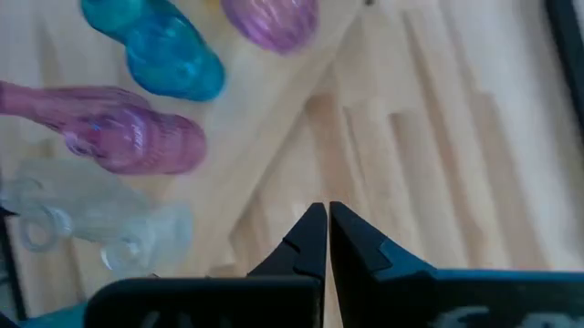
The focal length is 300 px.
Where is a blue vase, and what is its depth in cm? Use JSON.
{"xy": [175, 66], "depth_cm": 24.3}
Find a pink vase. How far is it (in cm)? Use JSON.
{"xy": [140, 141], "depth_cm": 24.2}
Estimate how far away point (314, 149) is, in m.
0.356
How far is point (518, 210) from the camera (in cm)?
32.5
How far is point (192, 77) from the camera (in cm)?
25.5
